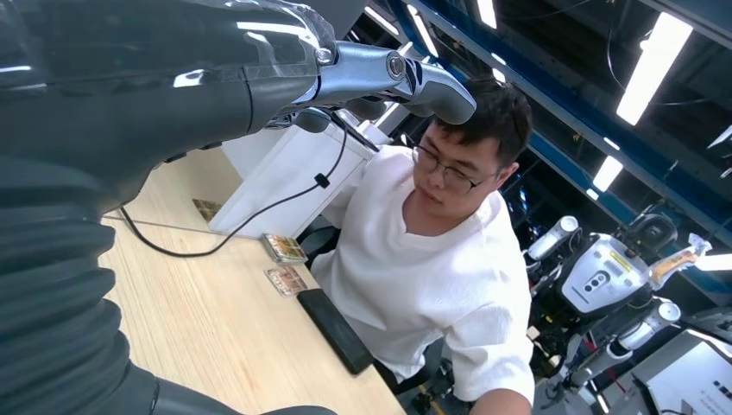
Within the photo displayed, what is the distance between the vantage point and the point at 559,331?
188.5 cm
